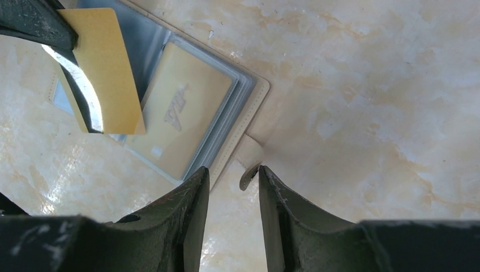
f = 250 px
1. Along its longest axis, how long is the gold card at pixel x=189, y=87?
about 0.08 meters
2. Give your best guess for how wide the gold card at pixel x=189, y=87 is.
about 0.05 meters
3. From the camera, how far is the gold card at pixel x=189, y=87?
about 0.17 meters
